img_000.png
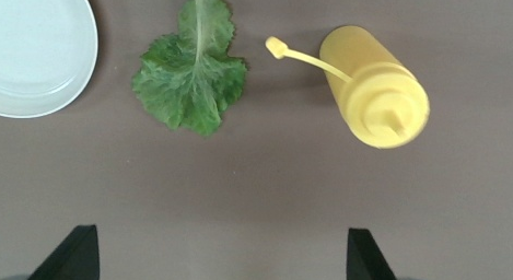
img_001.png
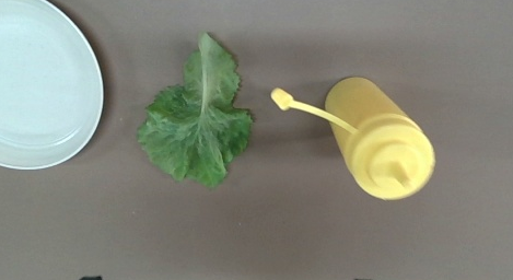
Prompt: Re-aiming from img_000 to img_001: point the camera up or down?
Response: Up.

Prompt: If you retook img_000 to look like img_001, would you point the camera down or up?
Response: Up.

